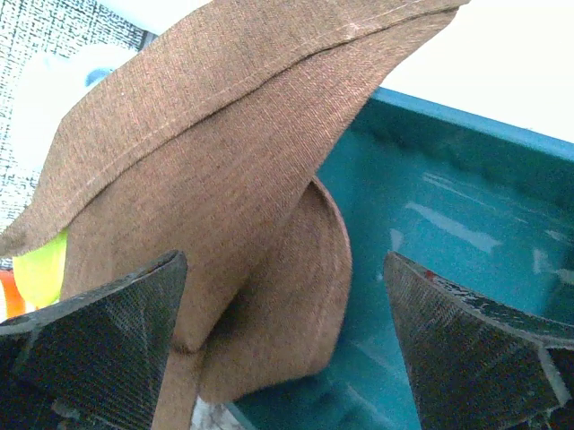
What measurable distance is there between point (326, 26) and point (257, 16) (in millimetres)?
36

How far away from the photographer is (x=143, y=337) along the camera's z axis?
10.9cm

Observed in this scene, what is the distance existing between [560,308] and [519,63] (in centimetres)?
11.8

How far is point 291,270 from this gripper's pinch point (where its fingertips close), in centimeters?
2.8

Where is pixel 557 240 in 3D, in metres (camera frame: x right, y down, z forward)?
(0.121, 0.011, 0.155)

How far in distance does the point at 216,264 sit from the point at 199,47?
108 mm

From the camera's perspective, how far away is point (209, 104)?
162 millimetres

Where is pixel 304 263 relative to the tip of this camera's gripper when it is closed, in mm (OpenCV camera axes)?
(15, 5, 24)

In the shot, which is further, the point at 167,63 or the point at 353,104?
the point at 167,63

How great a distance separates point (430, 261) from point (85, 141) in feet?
0.63

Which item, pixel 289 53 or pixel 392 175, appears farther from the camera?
pixel 392 175

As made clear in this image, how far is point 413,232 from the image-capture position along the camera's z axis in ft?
0.62

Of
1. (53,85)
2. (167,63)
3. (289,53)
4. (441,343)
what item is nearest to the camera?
(441,343)

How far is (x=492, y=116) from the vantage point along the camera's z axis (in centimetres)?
17.6

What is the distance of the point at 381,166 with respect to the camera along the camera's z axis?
200 mm

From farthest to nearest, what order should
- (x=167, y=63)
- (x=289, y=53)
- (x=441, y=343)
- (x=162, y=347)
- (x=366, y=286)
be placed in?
(x=366, y=286) > (x=167, y=63) > (x=289, y=53) > (x=162, y=347) > (x=441, y=343)

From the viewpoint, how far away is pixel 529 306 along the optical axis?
15.9 centimetres

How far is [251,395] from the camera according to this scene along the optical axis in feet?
0.58

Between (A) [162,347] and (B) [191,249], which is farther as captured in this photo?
(B) [191,249]

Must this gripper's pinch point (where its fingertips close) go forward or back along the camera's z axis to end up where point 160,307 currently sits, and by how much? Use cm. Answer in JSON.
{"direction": "back", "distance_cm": 2.7}

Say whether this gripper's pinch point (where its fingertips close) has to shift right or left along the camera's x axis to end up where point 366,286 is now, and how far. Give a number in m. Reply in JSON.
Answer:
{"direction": "right", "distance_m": 0.052}

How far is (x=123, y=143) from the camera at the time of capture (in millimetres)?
174

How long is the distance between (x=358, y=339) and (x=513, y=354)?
0.478 feet

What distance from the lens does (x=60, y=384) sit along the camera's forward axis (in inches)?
2.78

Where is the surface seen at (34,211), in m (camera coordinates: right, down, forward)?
(-0.154, -0.003, 0.212)

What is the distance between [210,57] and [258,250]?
3.79 inches

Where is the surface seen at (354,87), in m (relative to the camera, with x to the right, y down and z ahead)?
(0.028, -0.053, 0.144)
